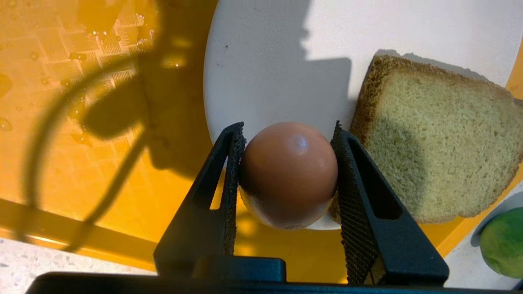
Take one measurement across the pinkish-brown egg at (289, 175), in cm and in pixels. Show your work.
Physical size ≈ 3.7 cm
Opposite edges: (240, 171), (336, 179)
Apparent size = √((336 − 240)² + (179 − 171)²) = 96 px
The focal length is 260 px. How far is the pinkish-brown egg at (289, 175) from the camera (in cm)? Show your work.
Distance = focal length × physical size ÷ apparent size = 260 × 3.7 ÷ 96 = 10.0 cm
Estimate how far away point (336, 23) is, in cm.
13.0
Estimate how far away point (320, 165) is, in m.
0.10
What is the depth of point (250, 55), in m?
0.12
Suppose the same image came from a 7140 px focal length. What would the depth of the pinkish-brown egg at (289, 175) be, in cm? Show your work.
Distance = focal length × physical size ÷ apparent size = 7140 × 3.7 ÷ 96 = 275.2 cm
